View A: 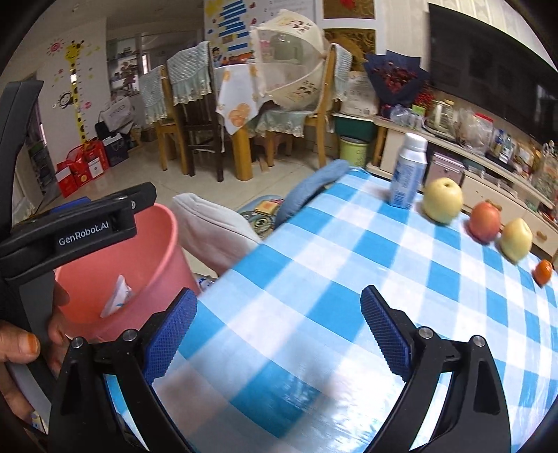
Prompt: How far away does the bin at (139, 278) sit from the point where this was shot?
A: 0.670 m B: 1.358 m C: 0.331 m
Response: C: 0.331 m

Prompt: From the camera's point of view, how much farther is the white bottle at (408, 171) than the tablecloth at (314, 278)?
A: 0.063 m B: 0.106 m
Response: A: 0.063 m

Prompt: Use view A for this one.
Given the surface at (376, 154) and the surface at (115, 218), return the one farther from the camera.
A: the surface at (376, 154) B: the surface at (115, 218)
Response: A: the surface at (376, 154)

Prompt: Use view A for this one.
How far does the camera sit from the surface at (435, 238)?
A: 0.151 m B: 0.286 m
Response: B: 0.286 m

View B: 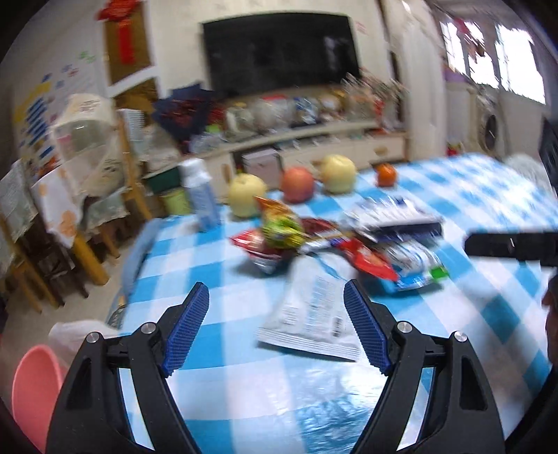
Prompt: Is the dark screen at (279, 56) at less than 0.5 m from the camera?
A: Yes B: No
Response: B: No

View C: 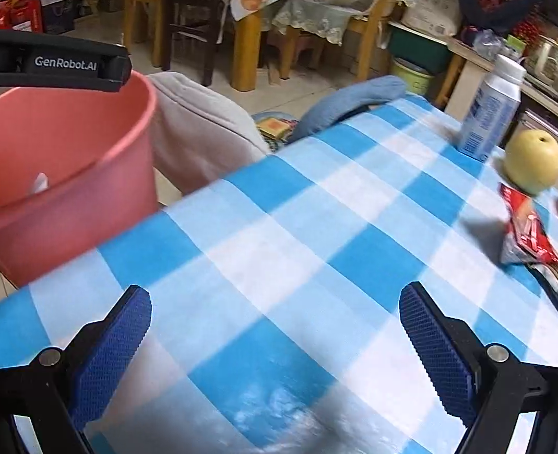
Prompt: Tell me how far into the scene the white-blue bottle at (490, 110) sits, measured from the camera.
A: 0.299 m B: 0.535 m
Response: A: 0.299 m

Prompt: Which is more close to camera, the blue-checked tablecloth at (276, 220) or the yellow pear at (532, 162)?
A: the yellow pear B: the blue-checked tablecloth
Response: B: the blue-checked tablecloth

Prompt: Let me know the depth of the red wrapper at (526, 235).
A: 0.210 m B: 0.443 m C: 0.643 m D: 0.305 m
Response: A: 0.210 m

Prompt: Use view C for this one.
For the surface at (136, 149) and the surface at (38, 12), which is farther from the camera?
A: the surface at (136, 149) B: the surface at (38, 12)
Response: B: the surface at (38, 12)

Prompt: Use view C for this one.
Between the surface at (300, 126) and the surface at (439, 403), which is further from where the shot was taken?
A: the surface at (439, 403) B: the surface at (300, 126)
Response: B: the surface at (300, 126)

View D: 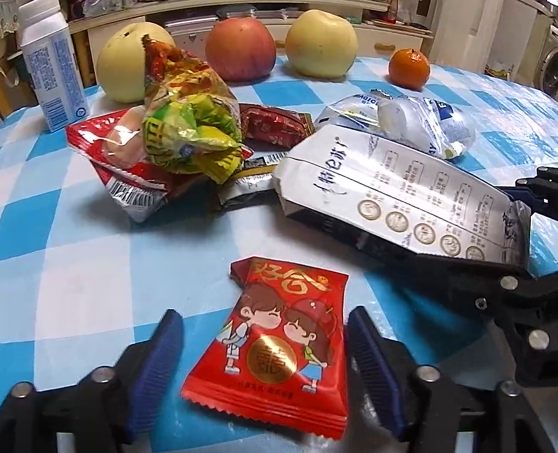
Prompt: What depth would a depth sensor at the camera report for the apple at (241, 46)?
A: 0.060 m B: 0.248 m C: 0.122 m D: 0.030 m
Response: B: 0.248 m

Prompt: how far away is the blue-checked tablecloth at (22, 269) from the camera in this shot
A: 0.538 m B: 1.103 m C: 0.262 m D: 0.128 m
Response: D: 0.128 m

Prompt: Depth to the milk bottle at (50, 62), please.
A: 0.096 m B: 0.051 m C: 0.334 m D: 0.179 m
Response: D: 0.179 m

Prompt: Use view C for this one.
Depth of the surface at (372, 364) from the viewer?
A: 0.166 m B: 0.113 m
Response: A: 0.166 m

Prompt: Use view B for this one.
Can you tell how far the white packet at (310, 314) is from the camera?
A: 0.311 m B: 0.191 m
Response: B: 0.191 m

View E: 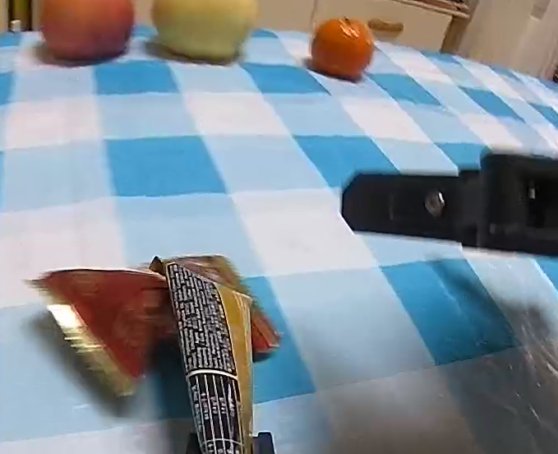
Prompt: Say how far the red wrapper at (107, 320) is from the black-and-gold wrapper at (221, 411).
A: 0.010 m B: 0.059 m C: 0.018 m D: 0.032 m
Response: B: 0.059 m

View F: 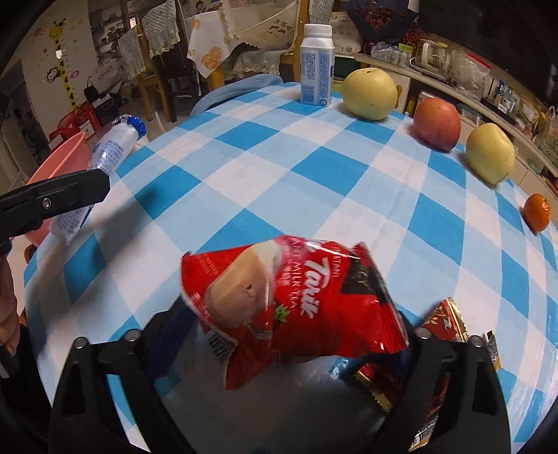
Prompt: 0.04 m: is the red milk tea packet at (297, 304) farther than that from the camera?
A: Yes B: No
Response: A: Yes

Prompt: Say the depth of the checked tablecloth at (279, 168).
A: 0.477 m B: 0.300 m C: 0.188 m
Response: C: 0.188 m

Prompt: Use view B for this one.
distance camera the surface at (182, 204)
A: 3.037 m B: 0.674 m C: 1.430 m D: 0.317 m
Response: C: 1.430 m

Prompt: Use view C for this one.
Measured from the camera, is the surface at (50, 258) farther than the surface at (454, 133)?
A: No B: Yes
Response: A: No

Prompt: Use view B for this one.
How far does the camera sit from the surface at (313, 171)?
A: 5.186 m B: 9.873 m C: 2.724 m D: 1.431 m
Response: D: 1.431 m

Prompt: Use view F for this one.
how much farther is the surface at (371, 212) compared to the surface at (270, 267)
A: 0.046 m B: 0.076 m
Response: B: 0.076 m

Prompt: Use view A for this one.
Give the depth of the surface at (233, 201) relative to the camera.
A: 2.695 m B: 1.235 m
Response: B: 1.235 m

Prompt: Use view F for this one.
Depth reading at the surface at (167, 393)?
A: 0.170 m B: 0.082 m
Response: B: 0.082 m

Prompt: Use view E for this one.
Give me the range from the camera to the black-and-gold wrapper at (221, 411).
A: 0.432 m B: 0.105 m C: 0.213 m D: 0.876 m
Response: B: 0.105 m

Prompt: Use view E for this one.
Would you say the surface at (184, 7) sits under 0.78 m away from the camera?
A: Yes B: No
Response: A: Yes

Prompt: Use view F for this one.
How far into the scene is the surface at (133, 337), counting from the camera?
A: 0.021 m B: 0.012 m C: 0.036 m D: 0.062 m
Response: D: 0.062 m

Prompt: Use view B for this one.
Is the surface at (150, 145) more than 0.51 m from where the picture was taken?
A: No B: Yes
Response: B: Yes

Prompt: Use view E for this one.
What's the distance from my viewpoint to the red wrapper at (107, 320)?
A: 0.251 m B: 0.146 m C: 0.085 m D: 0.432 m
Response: B: 0.146 m

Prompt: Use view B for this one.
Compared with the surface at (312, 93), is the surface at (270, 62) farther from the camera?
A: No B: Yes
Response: A: No

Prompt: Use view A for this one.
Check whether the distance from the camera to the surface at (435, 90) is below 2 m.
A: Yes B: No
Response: A: Yes

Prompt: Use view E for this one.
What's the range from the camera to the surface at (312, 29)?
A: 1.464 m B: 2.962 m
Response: A: 1.464 m

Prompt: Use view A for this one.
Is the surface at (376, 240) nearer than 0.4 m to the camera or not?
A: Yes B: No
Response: A: Yes

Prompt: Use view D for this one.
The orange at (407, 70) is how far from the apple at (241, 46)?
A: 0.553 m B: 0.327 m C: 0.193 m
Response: C: 0.193 m

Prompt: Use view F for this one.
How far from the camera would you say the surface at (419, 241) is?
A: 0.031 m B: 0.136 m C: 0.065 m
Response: B: 0.136 m

